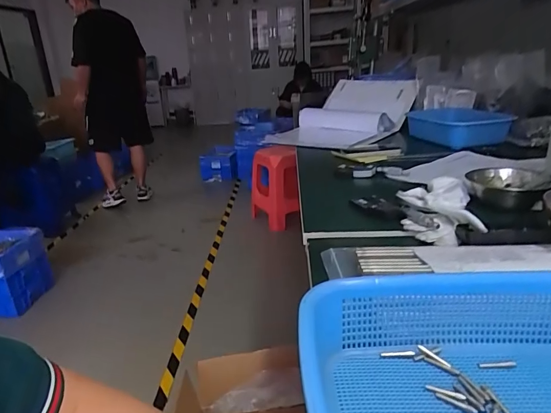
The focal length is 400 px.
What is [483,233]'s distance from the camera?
54.2 centimetres

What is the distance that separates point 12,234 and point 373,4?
76.81 inches

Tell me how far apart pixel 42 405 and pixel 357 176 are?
30.34 inches

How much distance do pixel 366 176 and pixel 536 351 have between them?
561mm

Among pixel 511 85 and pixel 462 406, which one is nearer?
pixel 462 406

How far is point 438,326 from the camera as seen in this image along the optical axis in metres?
0.38

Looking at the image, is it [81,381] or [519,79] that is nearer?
[81,381]

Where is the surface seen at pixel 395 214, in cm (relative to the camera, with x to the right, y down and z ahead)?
(19.3, 1.3, 65.8)

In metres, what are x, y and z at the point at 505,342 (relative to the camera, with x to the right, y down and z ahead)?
(0.209, 0.125, 0.379)

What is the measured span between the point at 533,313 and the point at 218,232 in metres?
2.35

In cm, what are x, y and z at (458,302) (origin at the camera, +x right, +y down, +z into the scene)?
(16.4, 8.6, 36.9)

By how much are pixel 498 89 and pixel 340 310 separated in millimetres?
1170

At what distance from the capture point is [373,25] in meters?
1.80

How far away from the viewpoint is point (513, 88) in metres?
1.29

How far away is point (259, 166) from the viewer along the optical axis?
8.484ft

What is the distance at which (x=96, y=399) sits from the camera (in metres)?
0.26

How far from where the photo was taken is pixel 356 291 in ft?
1.21

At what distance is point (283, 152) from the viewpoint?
230.8cm

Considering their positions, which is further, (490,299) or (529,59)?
(529,59)

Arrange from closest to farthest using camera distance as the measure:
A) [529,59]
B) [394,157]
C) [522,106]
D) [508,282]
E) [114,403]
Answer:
[114,403] → [508,282] → [394,157] → [529,59] → [522,106]

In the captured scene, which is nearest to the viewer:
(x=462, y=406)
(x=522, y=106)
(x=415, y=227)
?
(x=462, y=406)

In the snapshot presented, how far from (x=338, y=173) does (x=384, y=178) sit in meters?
0.10

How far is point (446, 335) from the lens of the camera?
381 millimetres
